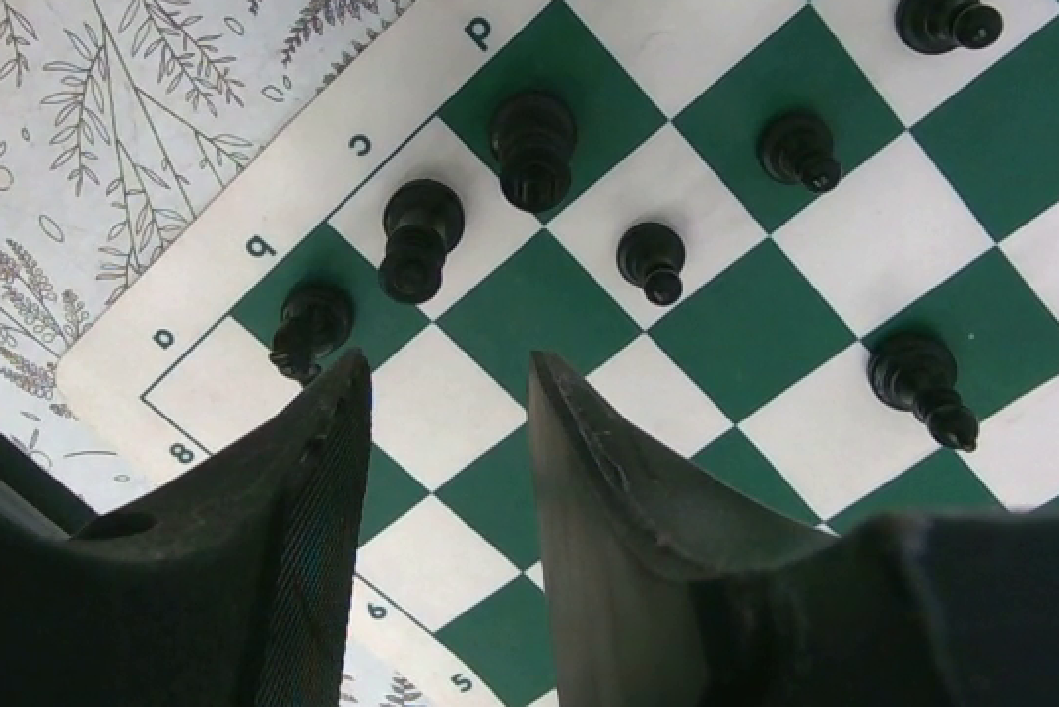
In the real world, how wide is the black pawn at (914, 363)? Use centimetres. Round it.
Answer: About 3 cm.
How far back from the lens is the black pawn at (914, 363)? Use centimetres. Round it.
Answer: 20 cm.
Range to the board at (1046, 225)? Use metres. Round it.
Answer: Close to 0.19 m.
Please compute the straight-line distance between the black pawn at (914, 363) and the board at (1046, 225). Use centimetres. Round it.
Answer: 4 cm or so.
